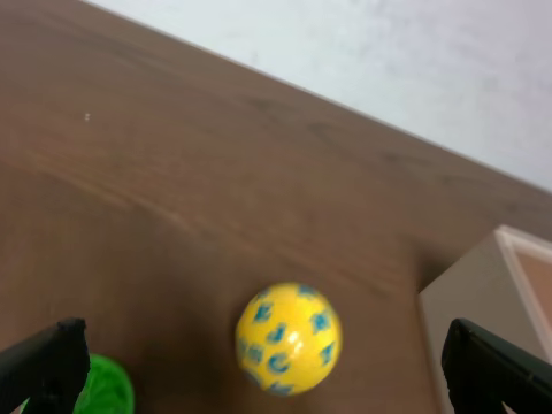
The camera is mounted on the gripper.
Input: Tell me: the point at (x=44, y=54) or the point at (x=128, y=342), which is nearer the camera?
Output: The point at (x=128, y=342), I think.
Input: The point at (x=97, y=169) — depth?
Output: Roughly 32.1 centimeters.
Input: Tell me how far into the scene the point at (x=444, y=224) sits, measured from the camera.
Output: About 45.8 centimeters from the camera.
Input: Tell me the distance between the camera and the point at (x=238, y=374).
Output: It's 24.5 centimeters away.
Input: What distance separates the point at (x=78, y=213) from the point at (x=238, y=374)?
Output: Just about 17.1 centimeters.
